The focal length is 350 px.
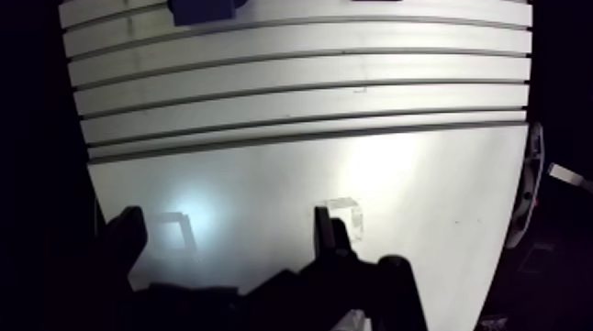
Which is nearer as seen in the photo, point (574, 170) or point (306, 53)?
point (306, 53)

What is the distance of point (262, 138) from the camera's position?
1.784 ft

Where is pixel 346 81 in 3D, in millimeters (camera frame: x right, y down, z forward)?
(76, -128, 520)

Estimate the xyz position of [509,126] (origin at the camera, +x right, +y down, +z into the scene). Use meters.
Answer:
(0.386, -0.072, 0.552)

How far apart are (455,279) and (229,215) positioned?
0.502 m

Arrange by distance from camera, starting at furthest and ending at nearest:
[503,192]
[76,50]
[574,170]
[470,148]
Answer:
[574,170] > [503,192] > [470,148] > [76,50]

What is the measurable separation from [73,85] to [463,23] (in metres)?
0.642

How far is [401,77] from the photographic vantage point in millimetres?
520

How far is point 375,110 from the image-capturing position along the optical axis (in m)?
0.539

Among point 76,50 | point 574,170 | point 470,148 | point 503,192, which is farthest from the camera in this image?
point 574,170

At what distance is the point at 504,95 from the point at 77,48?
2.378 ft

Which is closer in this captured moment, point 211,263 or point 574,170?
point 211,263

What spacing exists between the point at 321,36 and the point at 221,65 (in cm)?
15.2

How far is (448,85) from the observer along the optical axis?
0.531 m

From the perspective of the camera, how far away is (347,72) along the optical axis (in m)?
0.513

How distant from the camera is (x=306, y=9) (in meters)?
0.471

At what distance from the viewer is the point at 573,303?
2243 mm

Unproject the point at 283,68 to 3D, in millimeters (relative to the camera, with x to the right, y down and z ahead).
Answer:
(-19, -143, 503)

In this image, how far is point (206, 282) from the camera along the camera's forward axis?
2.085 ft

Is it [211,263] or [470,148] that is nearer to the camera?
[470,148]

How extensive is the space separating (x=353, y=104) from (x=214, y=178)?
24.8 centimetres

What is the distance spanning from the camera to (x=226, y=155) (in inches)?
21.24

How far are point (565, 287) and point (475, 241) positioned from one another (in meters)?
2.528
